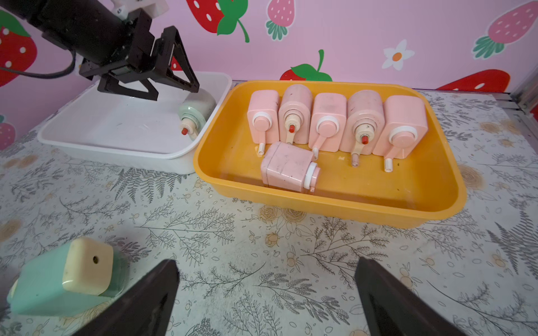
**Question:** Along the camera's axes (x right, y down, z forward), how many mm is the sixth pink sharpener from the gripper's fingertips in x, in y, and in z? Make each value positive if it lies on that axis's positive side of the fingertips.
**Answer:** (27, -49, 151)

